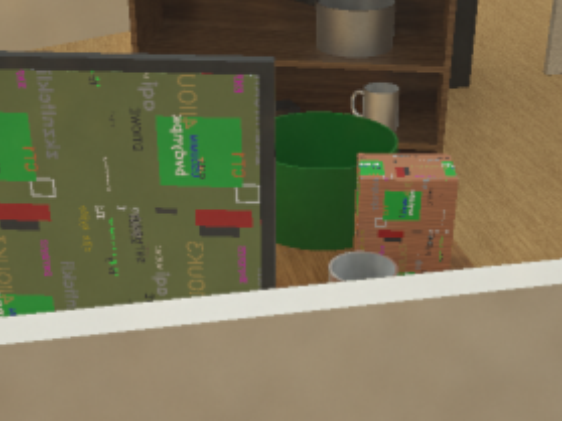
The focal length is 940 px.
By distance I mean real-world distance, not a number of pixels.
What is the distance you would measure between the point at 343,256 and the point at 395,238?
6.3 centimetres

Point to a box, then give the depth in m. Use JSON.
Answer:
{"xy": [405, 210], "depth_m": 1.002}

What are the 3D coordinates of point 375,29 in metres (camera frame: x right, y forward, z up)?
(0.230, 2.299, 0.440)

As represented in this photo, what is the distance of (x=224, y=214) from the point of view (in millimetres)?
588

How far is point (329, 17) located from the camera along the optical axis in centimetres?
230.2

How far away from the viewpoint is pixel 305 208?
1177mm

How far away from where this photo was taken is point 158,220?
1.947ft

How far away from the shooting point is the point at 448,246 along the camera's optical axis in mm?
1020

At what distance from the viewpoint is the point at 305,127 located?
1.332m

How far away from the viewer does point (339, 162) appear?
4.431 feet

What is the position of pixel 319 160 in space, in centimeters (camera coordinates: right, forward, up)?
(5.5, 135.4, 7.2)

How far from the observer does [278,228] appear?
120.7 centimetres
